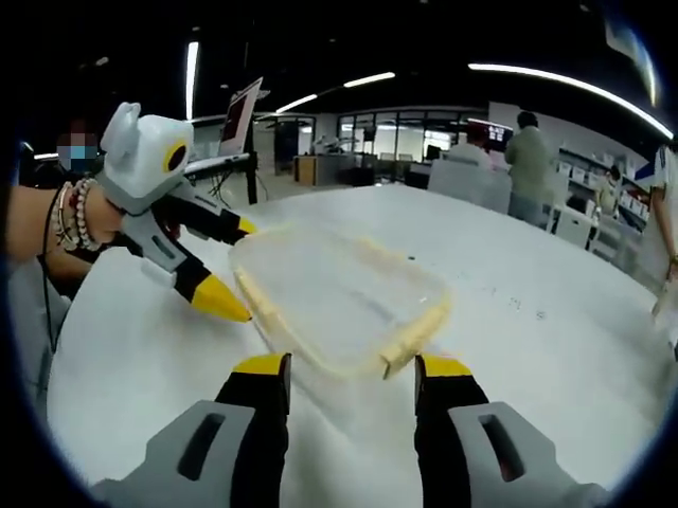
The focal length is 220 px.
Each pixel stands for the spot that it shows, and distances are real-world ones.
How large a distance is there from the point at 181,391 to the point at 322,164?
4958 mm

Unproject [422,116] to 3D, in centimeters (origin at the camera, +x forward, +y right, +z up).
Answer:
(455.7, 183.3, 349.8)

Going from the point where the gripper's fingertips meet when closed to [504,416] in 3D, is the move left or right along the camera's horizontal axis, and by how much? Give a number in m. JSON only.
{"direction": "right", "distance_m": 0.039}

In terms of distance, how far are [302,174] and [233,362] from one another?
5148mm

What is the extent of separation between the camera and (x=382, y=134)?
517.2cm

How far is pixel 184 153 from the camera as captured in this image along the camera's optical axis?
131mm

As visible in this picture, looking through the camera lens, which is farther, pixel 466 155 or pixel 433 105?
pixel 433 105

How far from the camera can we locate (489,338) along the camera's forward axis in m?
0.183

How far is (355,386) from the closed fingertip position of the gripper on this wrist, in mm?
45

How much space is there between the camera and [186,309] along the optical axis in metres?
0.203

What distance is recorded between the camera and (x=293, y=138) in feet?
16.883

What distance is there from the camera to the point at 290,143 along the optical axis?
203.75 inches

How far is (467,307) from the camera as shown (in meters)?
0.228

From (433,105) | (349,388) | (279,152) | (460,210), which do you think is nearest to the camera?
(349,388)

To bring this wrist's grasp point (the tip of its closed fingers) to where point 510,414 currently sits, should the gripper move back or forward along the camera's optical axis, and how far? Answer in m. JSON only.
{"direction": "back", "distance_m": 0.083}

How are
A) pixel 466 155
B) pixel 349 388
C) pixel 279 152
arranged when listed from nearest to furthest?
pixel 349 388, pixel 466 155, pixel 279 152

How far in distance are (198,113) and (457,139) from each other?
6.935m

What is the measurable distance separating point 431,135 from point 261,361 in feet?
19.203

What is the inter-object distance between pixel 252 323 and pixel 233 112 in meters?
0.792

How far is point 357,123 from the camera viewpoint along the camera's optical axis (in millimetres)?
5331

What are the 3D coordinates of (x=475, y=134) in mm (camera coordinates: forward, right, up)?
(2232, 1632, 1582)

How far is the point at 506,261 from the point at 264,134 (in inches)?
237.37

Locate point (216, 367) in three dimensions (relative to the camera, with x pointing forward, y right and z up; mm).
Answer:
(147, -110, -92)

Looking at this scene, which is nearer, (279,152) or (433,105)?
(433,105)

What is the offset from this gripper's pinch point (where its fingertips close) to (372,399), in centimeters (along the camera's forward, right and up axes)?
(0.9, 0.6, -4.6)

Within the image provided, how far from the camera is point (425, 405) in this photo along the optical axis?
0.222ft
